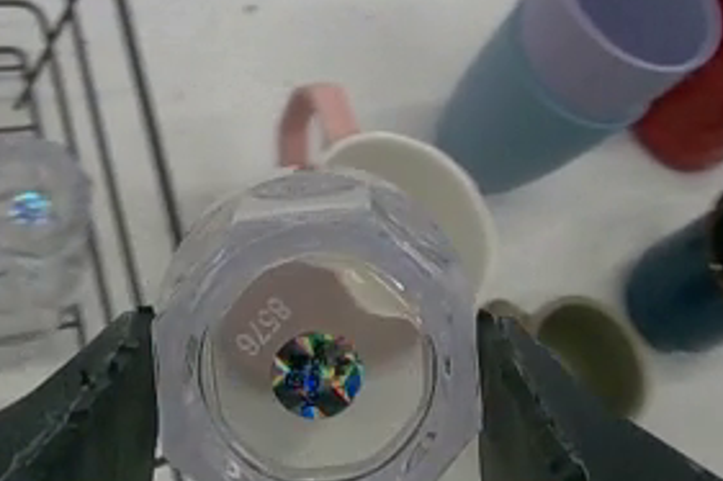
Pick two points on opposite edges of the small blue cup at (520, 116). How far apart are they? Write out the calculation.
Physical size: about 6.6 cm
Endpoints: (471, 64), (564, 163)
Apparent size = sqrt((564 - 471)^2 + (163 - 64)^2) = 136 px
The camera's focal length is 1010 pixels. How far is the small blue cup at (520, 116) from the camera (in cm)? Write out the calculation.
Distance = focal length * physical size / apparent size = 1010 * 6.6 / 136 = 49.0 cm
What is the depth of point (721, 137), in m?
0.57
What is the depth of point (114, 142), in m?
0.47
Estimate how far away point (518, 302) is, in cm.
52.5
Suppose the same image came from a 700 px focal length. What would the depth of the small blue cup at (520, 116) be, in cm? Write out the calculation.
Distance = focal length * physical size / apparent size = 700 * 6.6 / 136 = 34.0 cm
